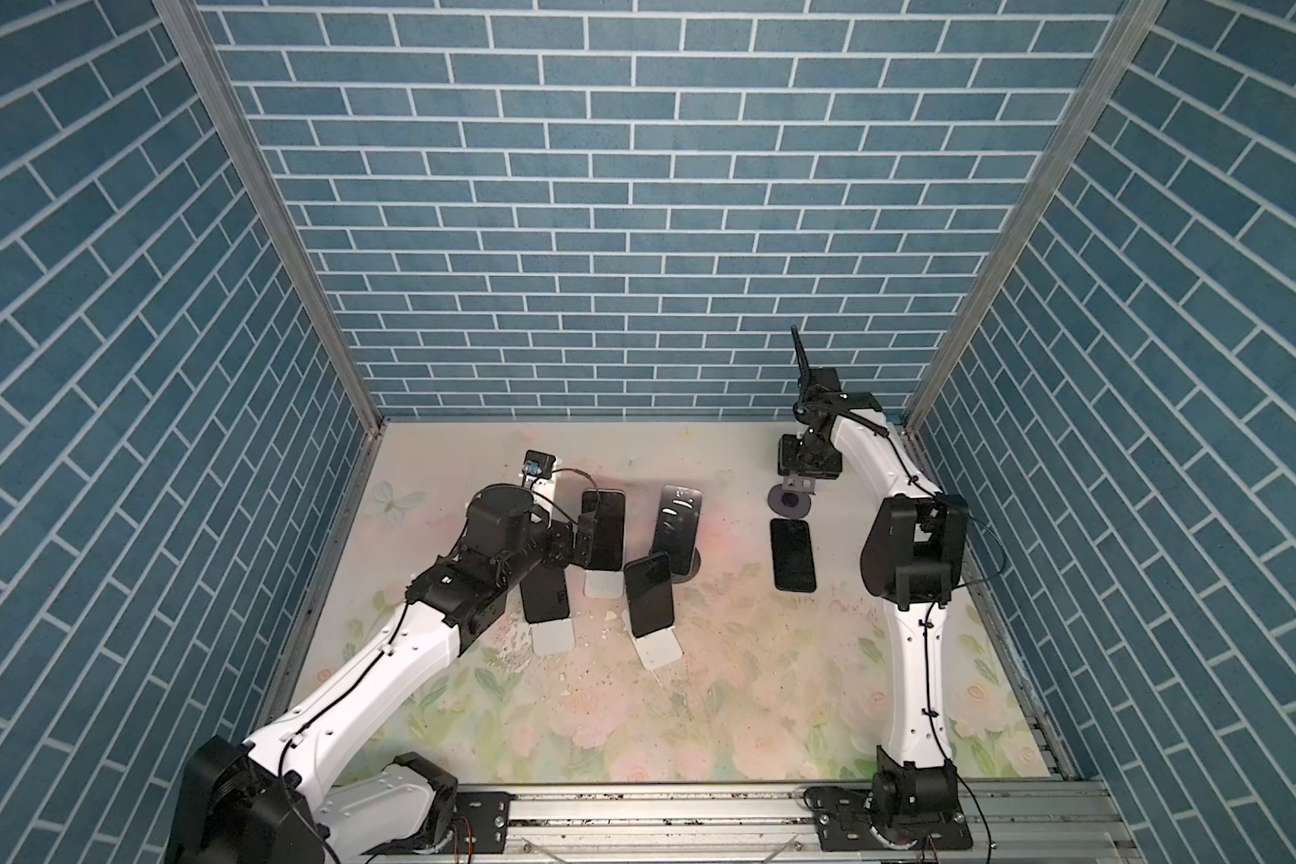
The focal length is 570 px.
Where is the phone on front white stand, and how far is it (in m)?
(651, 617), 0.886 m
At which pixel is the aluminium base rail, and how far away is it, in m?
(720, 844), 0.745 m
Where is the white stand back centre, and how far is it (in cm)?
(606, 584), 97.8 cm
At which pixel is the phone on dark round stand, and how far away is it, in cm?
(678, 524), 95.2 cm
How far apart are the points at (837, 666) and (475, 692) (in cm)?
56.9
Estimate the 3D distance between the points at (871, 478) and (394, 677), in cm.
58.5
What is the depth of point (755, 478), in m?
1.15
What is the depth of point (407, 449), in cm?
120.8
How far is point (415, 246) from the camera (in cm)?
97.4
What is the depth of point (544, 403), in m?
1.26
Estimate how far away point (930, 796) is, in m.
0.66
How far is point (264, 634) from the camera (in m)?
0.90
